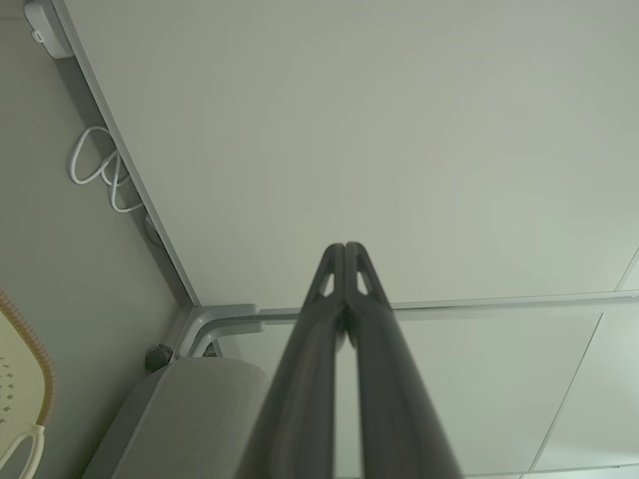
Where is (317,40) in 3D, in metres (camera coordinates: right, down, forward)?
(-0.004, -0.344, 0.550)

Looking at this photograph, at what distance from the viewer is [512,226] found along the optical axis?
0.729 m

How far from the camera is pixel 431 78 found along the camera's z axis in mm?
566

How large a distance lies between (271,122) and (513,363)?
1037mm

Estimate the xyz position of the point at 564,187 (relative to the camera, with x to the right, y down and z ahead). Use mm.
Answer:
(543, -114, 660)

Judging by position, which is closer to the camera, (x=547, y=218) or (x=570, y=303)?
(x=547, y=218)

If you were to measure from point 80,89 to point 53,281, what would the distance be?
386 mm

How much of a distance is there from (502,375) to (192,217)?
1.081 m

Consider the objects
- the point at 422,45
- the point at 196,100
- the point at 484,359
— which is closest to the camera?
the point at 422,45

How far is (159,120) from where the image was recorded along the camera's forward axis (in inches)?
25.95

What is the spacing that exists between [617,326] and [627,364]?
221mm

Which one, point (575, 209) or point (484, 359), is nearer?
point (575, 209)

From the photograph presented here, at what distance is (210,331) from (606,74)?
1138 mm

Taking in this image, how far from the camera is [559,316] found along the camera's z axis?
0.872 m

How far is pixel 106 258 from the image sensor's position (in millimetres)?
743

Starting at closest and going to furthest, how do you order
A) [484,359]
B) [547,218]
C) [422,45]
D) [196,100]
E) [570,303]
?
1. [422,45]
2. [196,100]
3. [547,218]
4. [570,303]
5. [484,359]

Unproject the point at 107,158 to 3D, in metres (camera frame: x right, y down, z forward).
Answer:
(-0.462, -0.180, 0.748)

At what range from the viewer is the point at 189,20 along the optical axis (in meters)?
0.551

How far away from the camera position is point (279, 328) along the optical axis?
101.3cm

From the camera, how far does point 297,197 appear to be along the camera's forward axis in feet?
2.413

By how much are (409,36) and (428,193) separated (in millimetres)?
315

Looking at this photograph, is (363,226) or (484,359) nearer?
(363,226)

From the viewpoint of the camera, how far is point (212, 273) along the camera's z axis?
0.894 m
